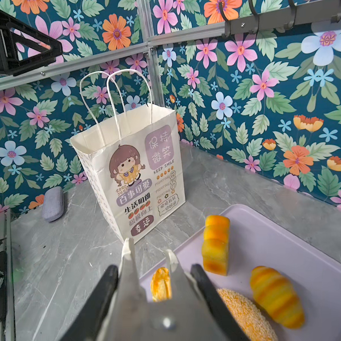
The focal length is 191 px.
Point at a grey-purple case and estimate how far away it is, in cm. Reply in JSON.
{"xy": [53, 204], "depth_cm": 64.8}
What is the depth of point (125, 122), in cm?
47.8
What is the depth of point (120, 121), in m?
0.470
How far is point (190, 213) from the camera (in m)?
0.546
